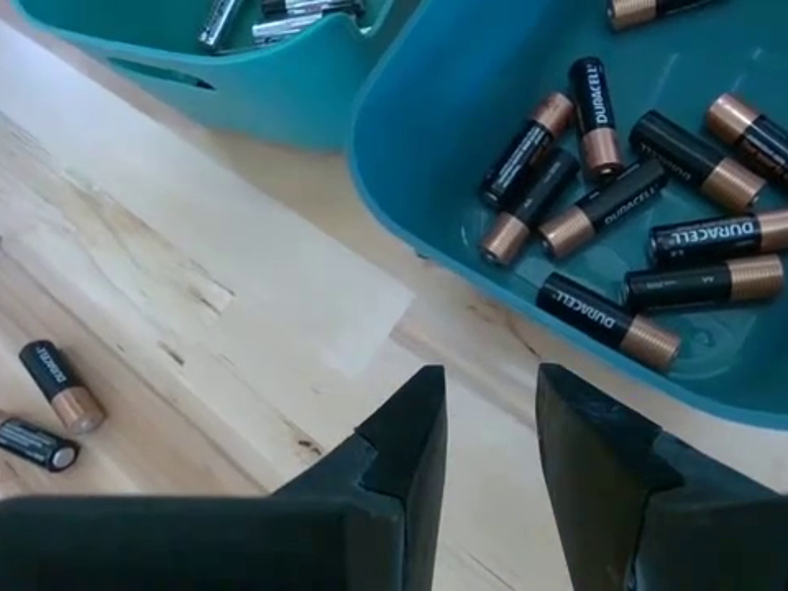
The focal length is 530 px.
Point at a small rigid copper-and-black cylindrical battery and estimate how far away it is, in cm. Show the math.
Position in the image: (549, 123)
Opposite edges: (486, 203), (566, 99)
Size in the image = sqrt((566 - 486)^2 + (203 - 99)^2) = 131 px
Physical size: about 5.1 cm
Depth = focal length * physical size / size in the image = 530 * 5.1 / 131 = 20.6 cm
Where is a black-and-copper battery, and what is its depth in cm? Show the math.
Position in the image: (690, 158)
Opposite edges: (636, 123), (756, 201)
Size in the image = sqrt((756 - 636)^2 + (201 - 123)^2) = 143 px
Physical size: about 5.0 cm
Depth = focal length * physical size / size in the image = 530 * 5.0 / 143 = 18.5 cm
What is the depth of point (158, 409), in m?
0.226
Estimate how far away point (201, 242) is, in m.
0.244
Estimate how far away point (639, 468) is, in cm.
6.4
